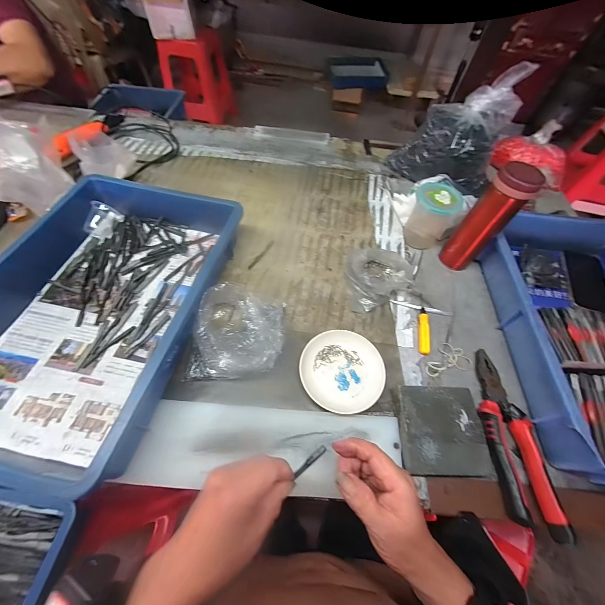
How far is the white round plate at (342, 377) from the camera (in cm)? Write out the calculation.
Edges: (298, 371), (386, 371)
True size across the line of sight ≈ 12.8 cm
Size in the image = 386 - 298 = 88 px
Focal length ≈ 270 px
Depth = focal length × true size / size in the image = 270 × 12.8 / 88 = 39.3 cm
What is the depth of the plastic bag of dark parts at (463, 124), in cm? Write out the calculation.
Edges: (526, 61), (465, 194)
True size across the line of sight ≈ 31.8 cm
Size in the image = √((526 - 465)² + (194 - 61)²) = 146 px
Depth = focal length × true size / size in the image = 270 × 31.8 / 146 = 58.8 cm
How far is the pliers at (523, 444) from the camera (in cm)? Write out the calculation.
Edges: (477, 350), (573, 544)
True size across the line of sight ≈ 28.7 cm
Size in the image = √((573 - 477)² + (544 - 350)²) = 216 px
Depth = focal length × true size / size in the image = 270 × 28.7 / 216 = 35.9 cm
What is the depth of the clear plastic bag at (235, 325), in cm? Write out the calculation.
Edges: (193, 331), (284, 331)
True size across the line of sight ≈ 13.6 cm
Size in the image = 284 - 193 = 91 px
Depth = focal length × true size / size in the image = 270 × 13.6 / 91 = 40.4 cm
